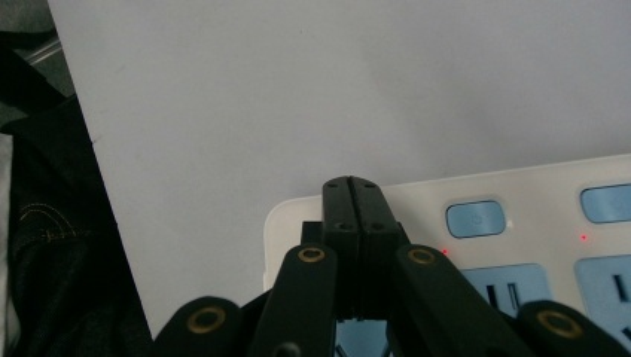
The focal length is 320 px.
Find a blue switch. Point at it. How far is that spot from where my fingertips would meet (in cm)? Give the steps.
Where the fingertips would meet: pixel (340, 197), depth ~ 11.2 cm
Blue switch: pixel (473, 217), depth ~ 10.8 cm
Forward = object depth - fingertip depth = 10.8 - 11.2 = -0.4 cm
Right of the fingertips ~ 4.4 cm
Down from the fingertips ~ 0.7 cm
Distance = sqrt(forward**2 + right**2 + down**2) = sqrt((-0.4)**2 + 4.4**2 + 0.7**2) = 4.5 cm
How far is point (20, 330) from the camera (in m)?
0.24
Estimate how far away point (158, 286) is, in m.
0.16
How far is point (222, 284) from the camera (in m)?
0.15
